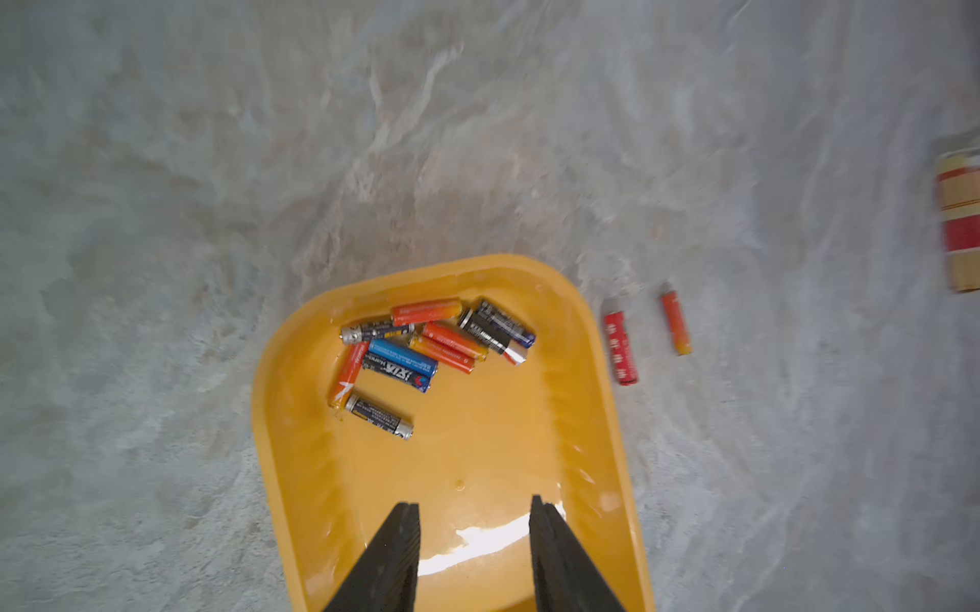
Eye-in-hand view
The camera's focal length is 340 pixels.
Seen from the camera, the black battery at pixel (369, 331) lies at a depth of 8.0 inches.
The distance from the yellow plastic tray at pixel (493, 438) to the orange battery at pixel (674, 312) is 5.8 inches.
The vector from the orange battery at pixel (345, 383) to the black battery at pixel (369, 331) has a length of 1.3 inches.
